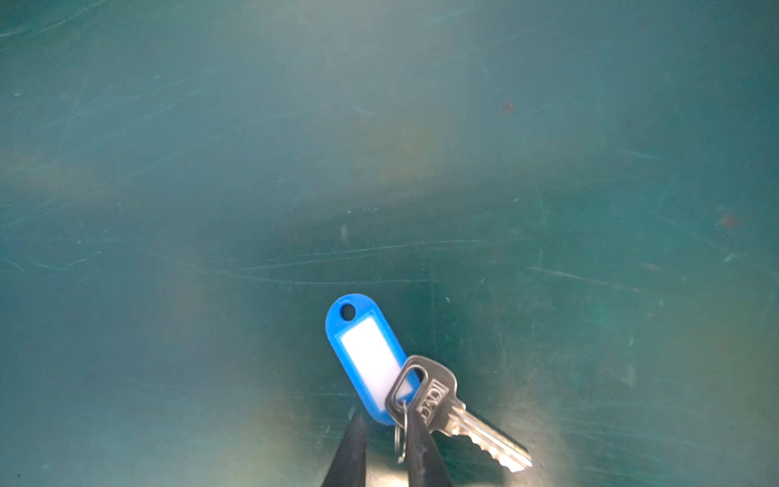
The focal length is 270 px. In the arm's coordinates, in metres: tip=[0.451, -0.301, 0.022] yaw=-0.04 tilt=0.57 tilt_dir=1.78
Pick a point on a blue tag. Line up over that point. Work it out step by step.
Blue tag: at (371, 356)
Spot straight below the gripper: (383, 421)
Gap right in the picture: about -0.004 m
Gap up in the picture: about 0.022 m
Picture right, in the arm's axes = (cos(yaw), sin(yaw)) = (cos(-0.04), sin(-0.04)) = (0.999, -0.040)
Picture up, in the arm's axes = (-sin(yaw), cos(yaw)) = (0.040, 0.999)
Move = gap right * picture right + gap up * picture up = -0.004 * (0.999, -0.040) + 0.022 * (0.040, 0.999) = (-0.003, 0.022) m
New position = tip + move = (0.451, -0.301) + (-0.003, 0.022) = (0.448, -0.279) m
Distance to move = sqrt((-0.003)^2 + 0.022^2) = 0.022 m
Lined up before moving (within 0.02 m)? 0.022 >= 0.02, so no
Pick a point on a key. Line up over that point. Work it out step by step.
Key: at (444, 414)
Spot straight below the gripper: (383, 421)
Gap right in the picture: about 0.022 m
Gap up in the picture: about 0.003 m
Picture right, in the arm's axes = (cos(yaw), sin(yaw)) = (cos(-0.04), sin(-0.04)) = (0.999, -0.040)
Picture up, in the arm's axes = (-sin(yaw), cos(yaw)) = (0.040, 0.999)
Move = gap right * picture right + gap up * picture up = 0.022 * (0.999, -0.040) + 0.003 * (0.040, 0.999) = (0.022, 0.002) m
New position = tip + move = (0.451, -0.301) + (0.022, 0.002) = (0.473, -0.299) m
Distance to move = sqrt(0.022^2 + 0.002^2) = 0.022 m
Lined up before moving (within 0.02 m)? 0.022 >= 0.02, so no
